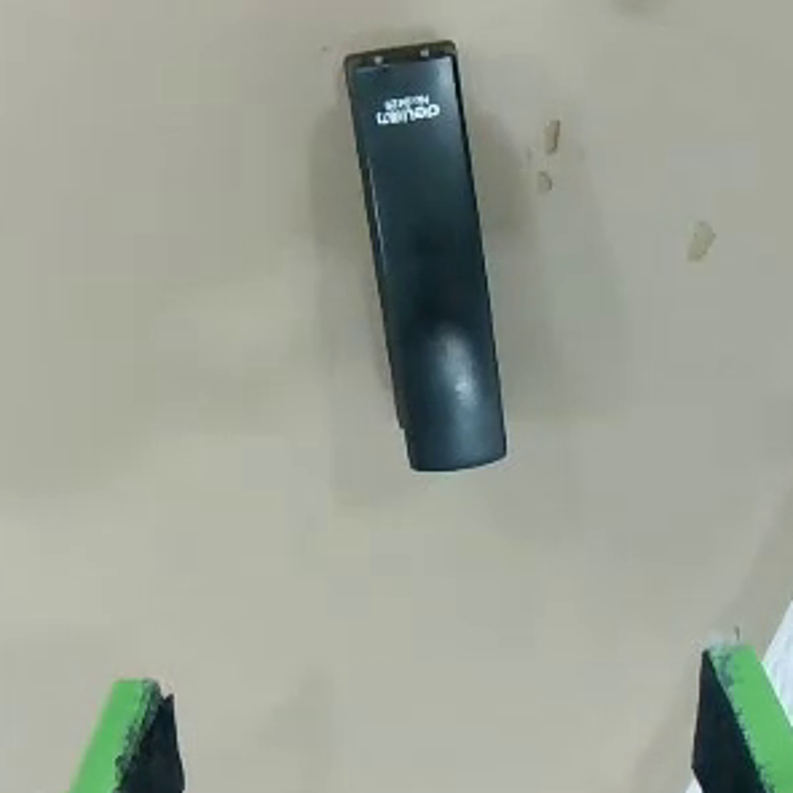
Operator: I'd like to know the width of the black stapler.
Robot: 28 mm
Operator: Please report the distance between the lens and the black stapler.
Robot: 250 mm
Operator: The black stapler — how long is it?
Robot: 117 mm
